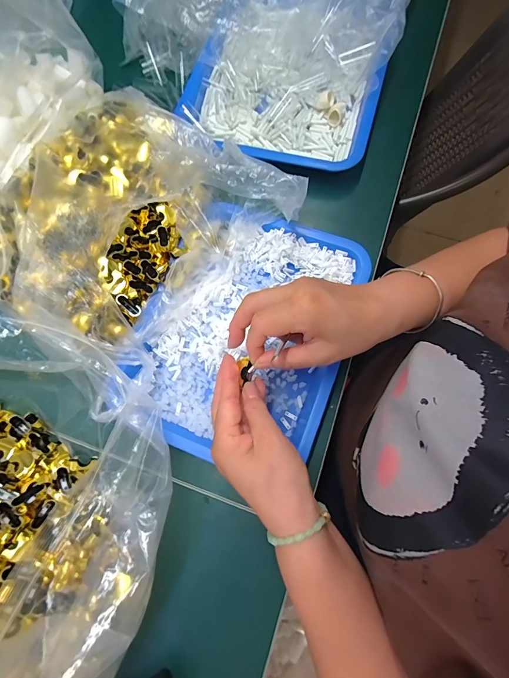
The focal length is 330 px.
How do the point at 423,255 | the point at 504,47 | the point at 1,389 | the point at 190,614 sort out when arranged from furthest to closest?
the point at 423,255 → the point at 504,47 → the point at 1,389 → the point at 190,614

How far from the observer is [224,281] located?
399mm

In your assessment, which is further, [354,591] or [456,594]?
[354,591]

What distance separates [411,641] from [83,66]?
717 millimetres

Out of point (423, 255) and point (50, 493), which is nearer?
point (50, 493)

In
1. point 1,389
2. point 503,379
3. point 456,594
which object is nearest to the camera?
point 456,594

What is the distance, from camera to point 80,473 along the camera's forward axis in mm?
342

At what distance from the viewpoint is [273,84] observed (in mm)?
483

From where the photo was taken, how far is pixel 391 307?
10.99 inches

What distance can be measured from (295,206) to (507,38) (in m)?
0.607

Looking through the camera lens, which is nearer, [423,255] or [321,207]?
[321,207]

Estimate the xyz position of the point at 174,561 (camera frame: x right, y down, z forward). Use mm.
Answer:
(-79, 221, 333)

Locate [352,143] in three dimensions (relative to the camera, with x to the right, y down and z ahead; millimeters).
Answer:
(130, -260, 444)

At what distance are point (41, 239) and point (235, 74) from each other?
14.14 inches

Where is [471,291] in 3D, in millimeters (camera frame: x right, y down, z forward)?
(176, -39, 273)

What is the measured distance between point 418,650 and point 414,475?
0.109 m

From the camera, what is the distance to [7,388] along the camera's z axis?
1.290 ft

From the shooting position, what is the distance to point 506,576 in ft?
0.604

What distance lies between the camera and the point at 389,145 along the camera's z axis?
47.1cm

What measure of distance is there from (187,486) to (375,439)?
19.9cm

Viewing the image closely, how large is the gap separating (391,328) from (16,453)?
398 mm

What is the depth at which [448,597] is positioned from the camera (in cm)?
19.9

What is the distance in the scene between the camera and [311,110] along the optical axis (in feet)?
1.537
